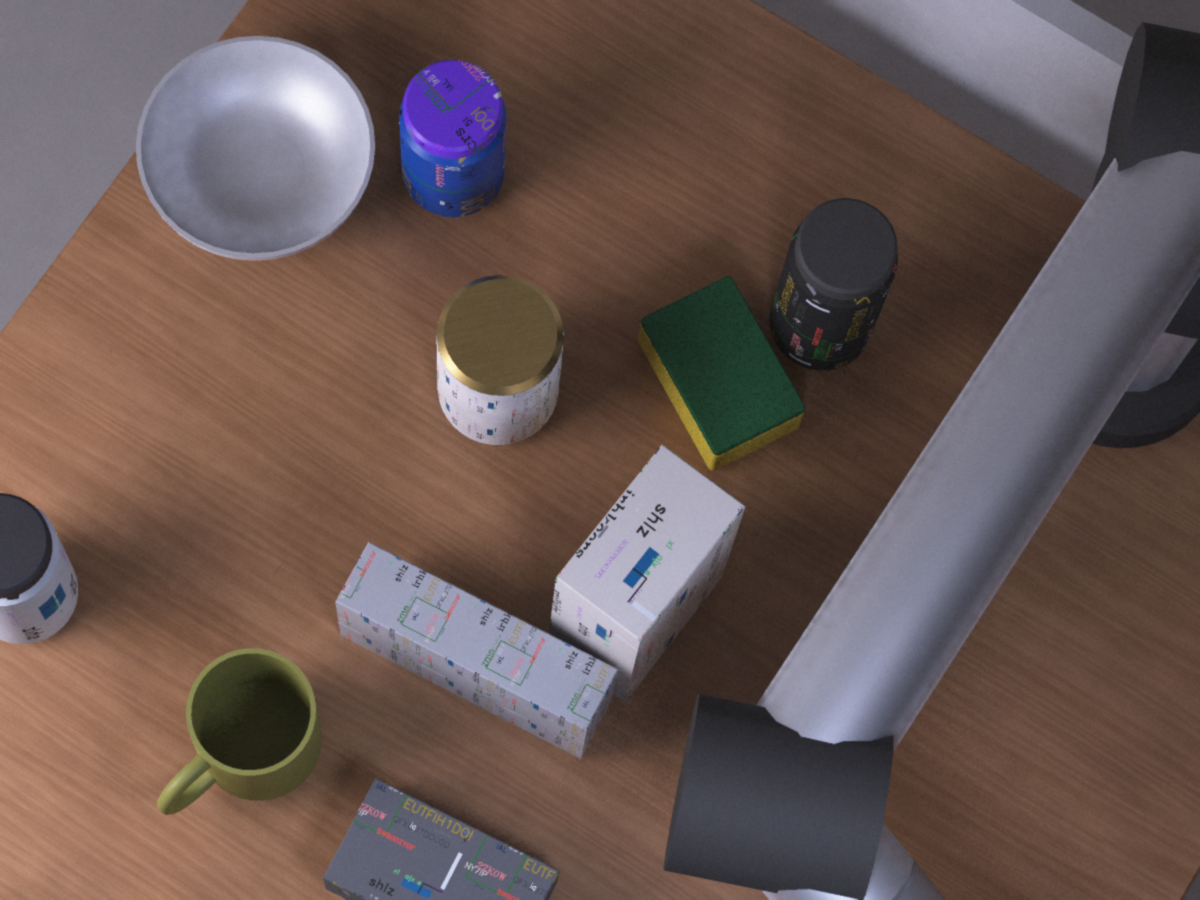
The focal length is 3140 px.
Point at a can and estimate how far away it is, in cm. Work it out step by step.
Location: (499, 359)
Endpoints: (437, 359), (561, 359)
Size in the image = 561 - 437 = 124 px
Physical size ≈ 7.2 cm
Depth = focal length * physical size / size in the image = 3140 * 7.2 / 124 = 182.3 cm
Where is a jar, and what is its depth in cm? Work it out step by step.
Location: (453, 138)
Endpoints: (400, 138), (505, 138)
Size in the image = 505 - 400 = 105 px
Physical size ≈ 6.3 cm
Depth = focal length * physical size / size in the image = 3140 * 6.3 / 105 = 188.4 cm
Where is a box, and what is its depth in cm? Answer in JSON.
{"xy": [428, 856], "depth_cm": 179.8}
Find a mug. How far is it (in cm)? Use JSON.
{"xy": [247, 730], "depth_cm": 185.7}
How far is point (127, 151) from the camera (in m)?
2.77
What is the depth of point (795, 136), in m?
1.98
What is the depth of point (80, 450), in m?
1.91
